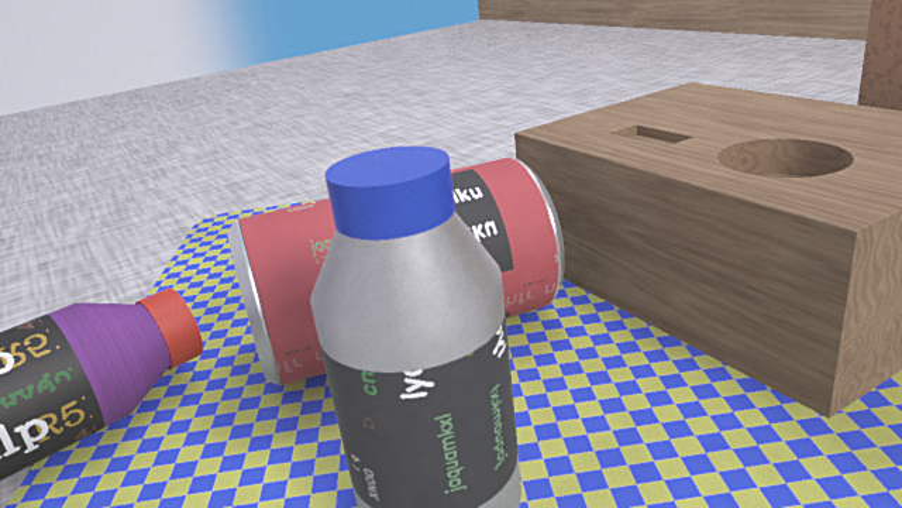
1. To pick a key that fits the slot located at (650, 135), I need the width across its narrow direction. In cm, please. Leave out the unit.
1.7
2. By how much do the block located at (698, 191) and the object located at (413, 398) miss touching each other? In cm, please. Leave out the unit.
9.1
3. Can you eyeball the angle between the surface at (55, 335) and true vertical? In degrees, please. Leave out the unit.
65
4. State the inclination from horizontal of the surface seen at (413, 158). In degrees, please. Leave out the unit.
0
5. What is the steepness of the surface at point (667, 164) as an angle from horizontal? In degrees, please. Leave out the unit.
0
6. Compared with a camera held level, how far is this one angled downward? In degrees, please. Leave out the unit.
25
